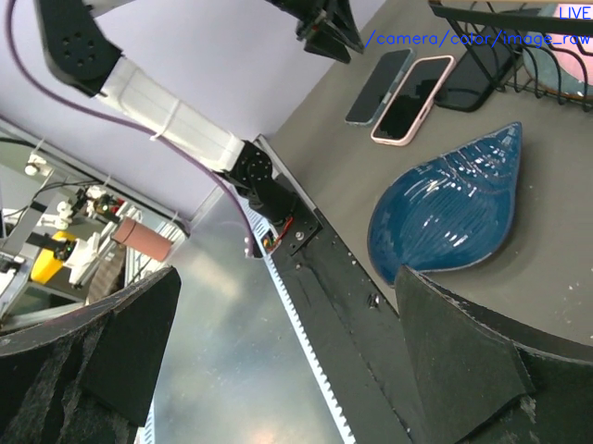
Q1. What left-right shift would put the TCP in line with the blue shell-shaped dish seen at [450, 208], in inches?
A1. 6.8 right

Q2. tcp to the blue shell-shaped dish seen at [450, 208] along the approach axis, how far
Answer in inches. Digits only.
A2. 7.5

